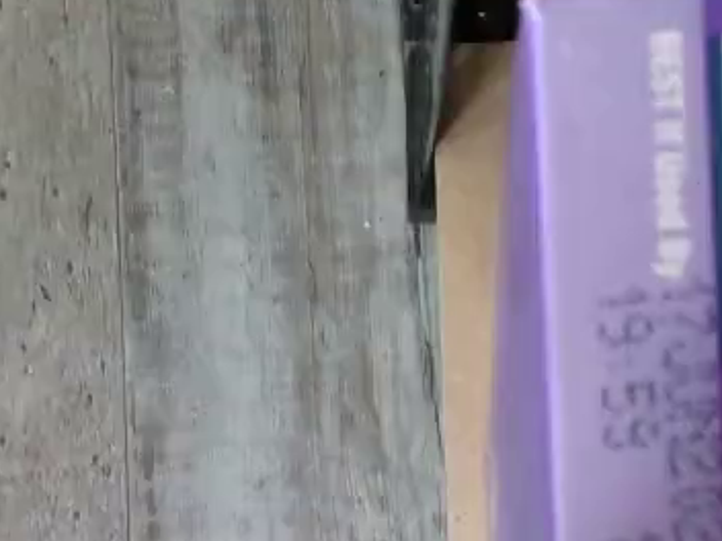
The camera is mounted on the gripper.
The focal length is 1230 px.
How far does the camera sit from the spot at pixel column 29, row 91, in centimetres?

37 centimetres

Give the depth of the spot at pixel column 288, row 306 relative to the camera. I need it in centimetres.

36 centimetres

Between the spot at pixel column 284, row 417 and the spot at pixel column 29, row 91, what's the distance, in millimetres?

121 millimetres

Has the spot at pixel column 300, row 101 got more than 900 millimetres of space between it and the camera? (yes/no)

no

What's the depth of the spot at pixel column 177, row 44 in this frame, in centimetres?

37 centimetres

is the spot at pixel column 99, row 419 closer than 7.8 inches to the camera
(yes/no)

no

